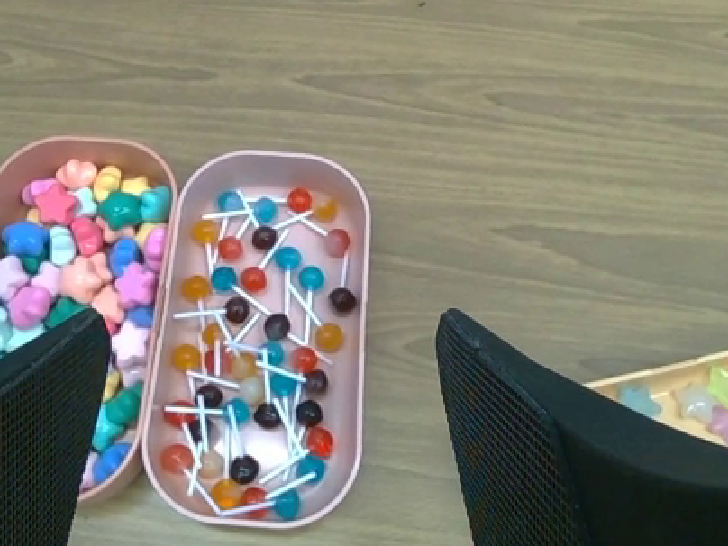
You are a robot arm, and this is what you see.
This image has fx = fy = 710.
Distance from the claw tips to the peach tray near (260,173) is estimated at 25.6 centimetres.
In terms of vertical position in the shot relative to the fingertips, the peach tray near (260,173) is further up.
